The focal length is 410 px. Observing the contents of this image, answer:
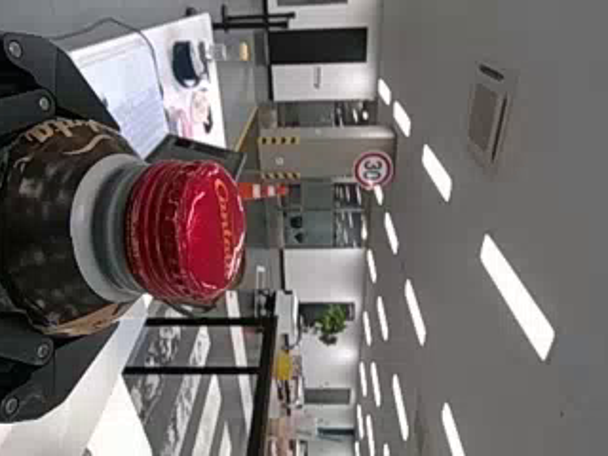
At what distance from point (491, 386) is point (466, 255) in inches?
53.86

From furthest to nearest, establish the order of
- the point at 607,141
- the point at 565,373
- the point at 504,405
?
the point at 504,405, the point at 565,373, the point at 607,141

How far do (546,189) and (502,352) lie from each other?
1648mm

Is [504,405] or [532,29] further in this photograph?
[504,405]

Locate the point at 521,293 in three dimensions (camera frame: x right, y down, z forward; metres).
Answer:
(1.777, 0.537, 3.392)

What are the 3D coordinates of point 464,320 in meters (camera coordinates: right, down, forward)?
(1.832, 1.055, 4.735)

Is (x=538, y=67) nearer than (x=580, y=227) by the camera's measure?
No

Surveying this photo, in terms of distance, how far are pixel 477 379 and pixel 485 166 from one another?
225.1 cm

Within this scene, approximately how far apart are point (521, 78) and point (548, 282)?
5.266 feet

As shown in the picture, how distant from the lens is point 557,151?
2.844 m

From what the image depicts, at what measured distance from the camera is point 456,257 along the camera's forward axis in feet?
15.995

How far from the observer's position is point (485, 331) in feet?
13.704

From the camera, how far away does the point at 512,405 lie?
3.680 metres

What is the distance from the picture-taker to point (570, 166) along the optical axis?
2.714m

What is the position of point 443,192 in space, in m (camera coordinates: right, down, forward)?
(1.752, -0.443, 5.208)

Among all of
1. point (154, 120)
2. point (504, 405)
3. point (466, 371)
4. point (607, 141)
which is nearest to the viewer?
point (154, 120)

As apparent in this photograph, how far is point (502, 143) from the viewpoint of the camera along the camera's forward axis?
143.18 inches

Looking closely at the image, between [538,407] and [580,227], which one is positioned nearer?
[580,227]

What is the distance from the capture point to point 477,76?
405.0cm

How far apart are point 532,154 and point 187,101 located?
2811 mm

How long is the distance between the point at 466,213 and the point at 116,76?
4.289 metres

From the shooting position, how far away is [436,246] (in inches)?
223.13

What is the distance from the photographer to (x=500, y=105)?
3615 millimetres
